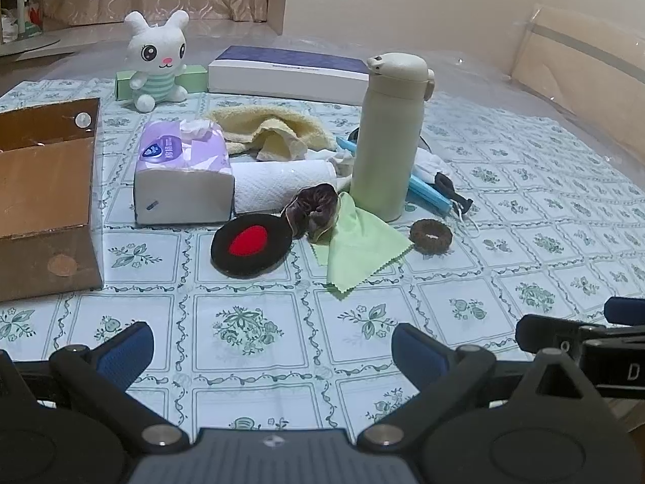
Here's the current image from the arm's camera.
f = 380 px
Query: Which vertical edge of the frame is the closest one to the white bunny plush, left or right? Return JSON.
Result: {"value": "left"}
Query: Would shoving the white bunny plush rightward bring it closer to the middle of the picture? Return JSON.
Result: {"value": "yes"}
